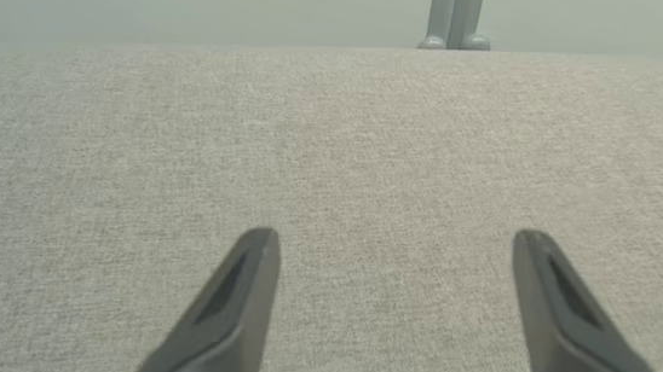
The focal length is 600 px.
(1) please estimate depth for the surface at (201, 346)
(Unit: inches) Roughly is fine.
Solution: 3
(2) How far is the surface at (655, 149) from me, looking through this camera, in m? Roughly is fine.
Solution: 0.28
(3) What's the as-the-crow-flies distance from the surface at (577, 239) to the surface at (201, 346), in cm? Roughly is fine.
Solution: 18
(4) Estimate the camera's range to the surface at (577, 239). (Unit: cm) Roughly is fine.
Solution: 22
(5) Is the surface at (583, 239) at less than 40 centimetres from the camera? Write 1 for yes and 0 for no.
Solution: 1
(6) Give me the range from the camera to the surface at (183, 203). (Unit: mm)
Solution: 223
